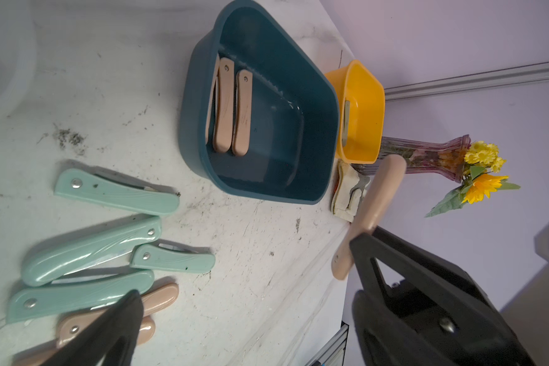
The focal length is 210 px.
**Estimate the left/right move needed to align the gripper with the teal storage box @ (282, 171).**
2.1 in to the right

**I'd like the distance from the camera to the teal storage box.**
13.6 in

